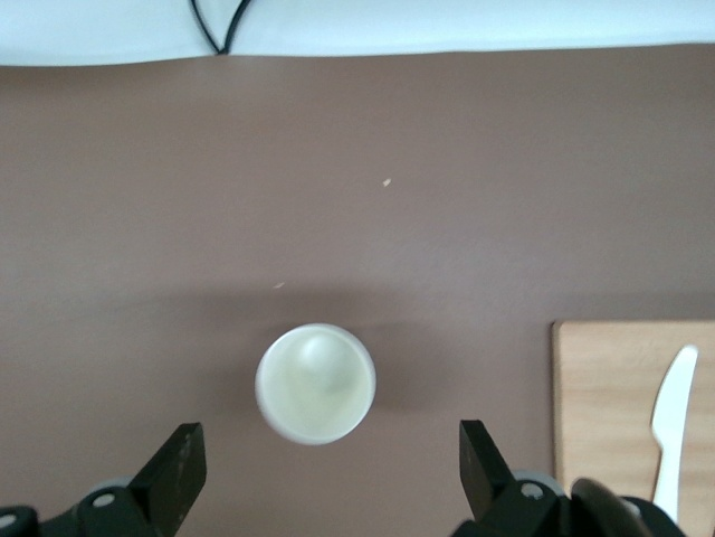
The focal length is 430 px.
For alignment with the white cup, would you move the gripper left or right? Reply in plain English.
To grasp the white cup, the jaws have to slide left.
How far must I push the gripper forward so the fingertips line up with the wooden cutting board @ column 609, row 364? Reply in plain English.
The along-axis distance from the fingertips to the wooden cutting board works out to 0.169 metres.
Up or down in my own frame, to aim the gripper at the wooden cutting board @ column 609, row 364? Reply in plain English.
To aim directly at the wooden cutting board @ column 609, row 364, the end effector must shift, in its own frame, down.
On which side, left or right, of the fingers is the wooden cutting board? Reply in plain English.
Aligning the TCP with the wooden cutting board requires a shift to the right.
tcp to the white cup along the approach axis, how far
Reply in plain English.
Ignoring sideways offset, the white cup is ahead of the fingertips along the approach axis by 0.193 metres.
